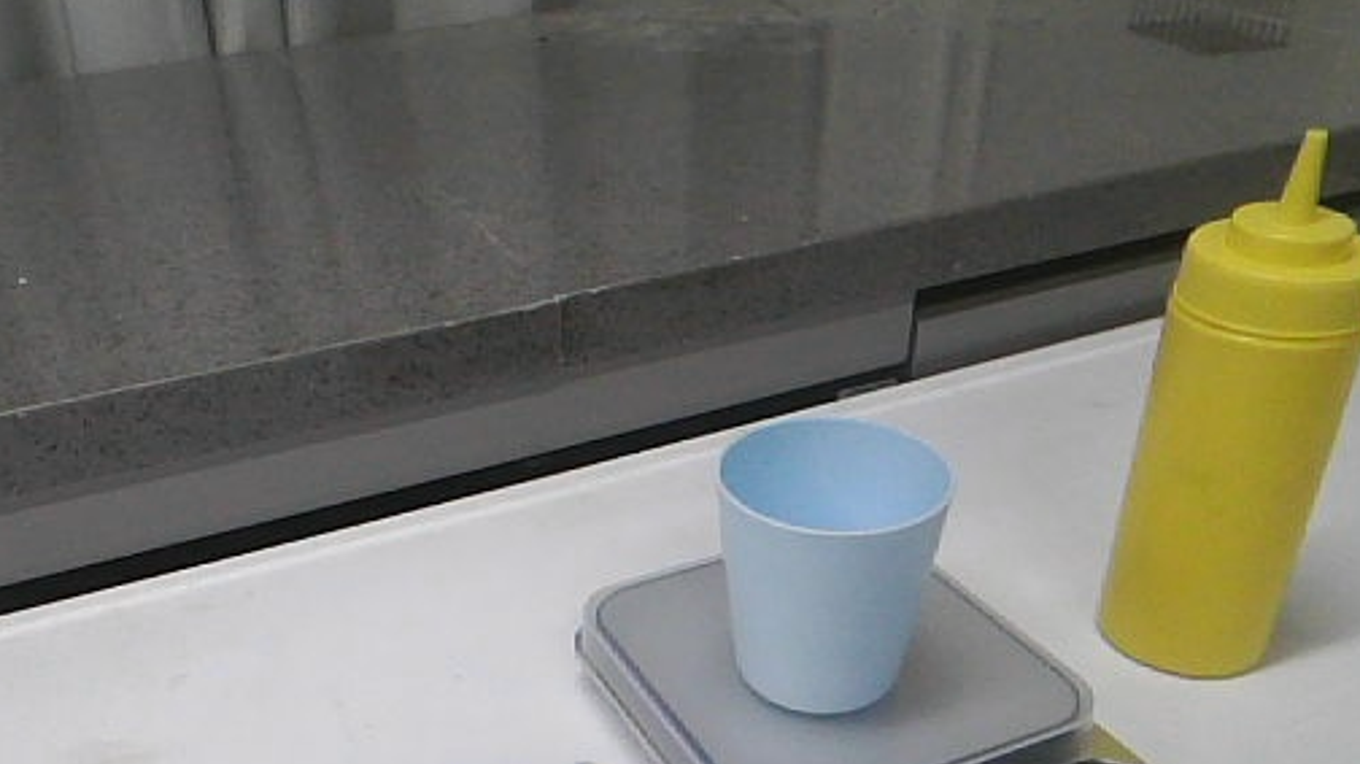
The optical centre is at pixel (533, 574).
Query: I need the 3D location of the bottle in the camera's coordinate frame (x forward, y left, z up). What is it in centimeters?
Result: (44.4, -24.5, 9.0)
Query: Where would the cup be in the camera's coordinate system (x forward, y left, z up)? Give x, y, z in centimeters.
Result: (46.1, -10.5, 2.4)
